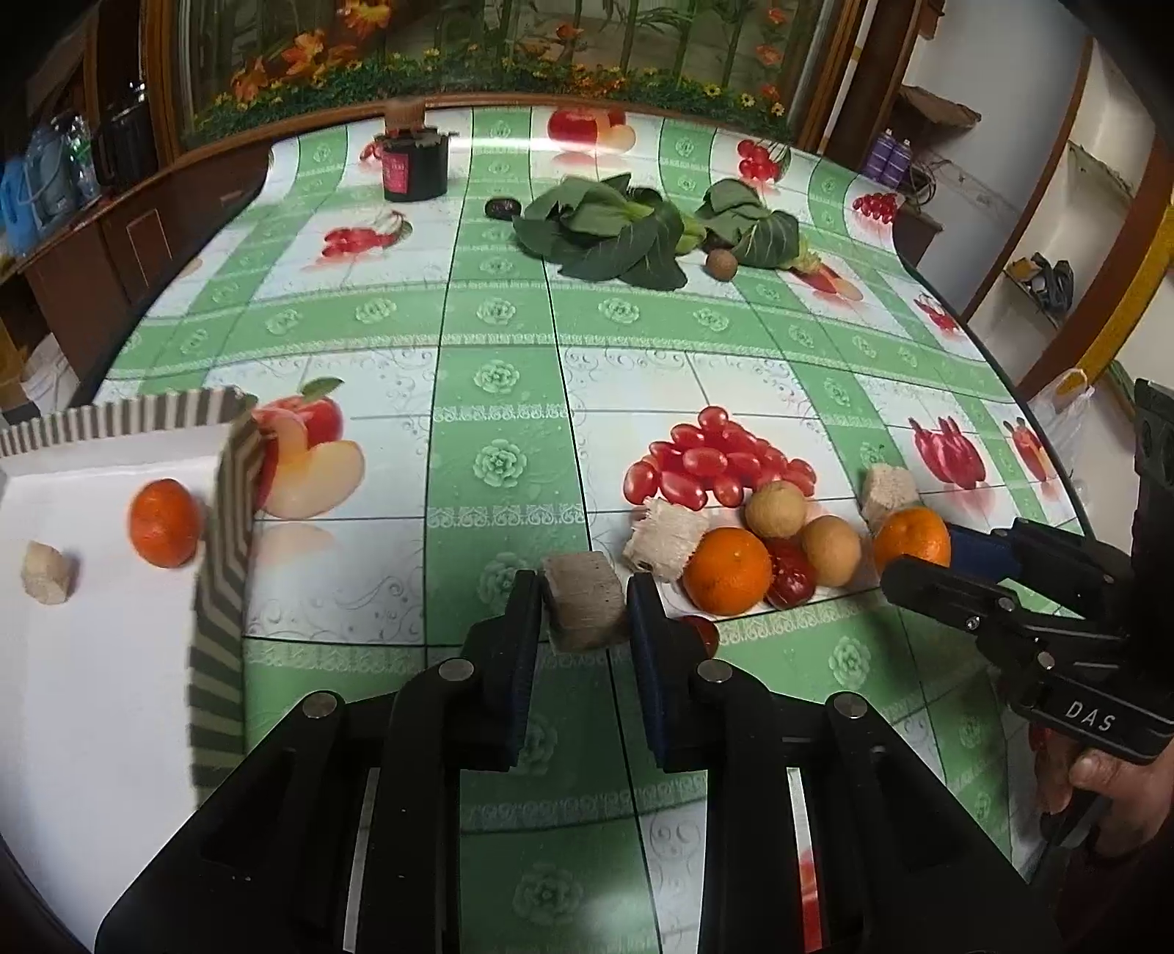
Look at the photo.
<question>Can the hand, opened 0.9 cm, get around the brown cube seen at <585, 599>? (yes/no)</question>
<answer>no</answer>
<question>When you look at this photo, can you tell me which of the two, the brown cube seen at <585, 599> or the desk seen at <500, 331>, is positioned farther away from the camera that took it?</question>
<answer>the desk</answer>
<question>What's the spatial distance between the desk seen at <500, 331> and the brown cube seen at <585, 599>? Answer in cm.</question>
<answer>16 cm</answer>
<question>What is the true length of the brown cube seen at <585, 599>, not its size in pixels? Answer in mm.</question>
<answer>28 mm</answer>
